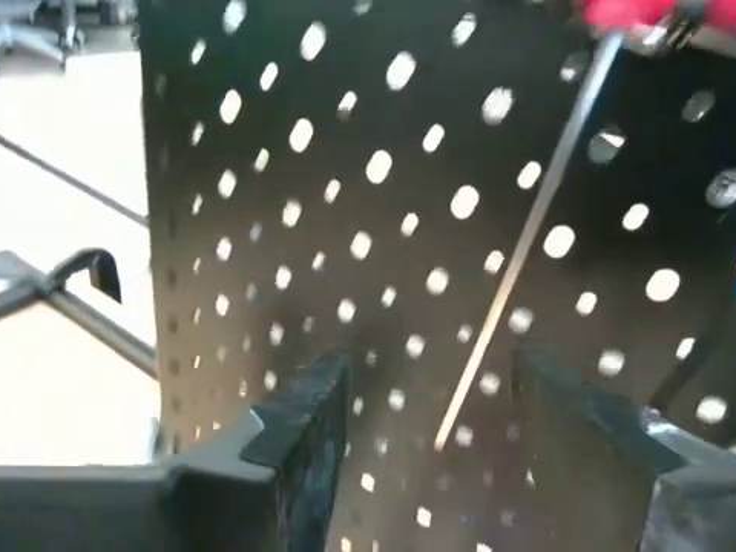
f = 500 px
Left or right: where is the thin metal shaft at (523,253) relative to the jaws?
right
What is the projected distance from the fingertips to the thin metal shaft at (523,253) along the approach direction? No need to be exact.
1 inch in the pointing direction.
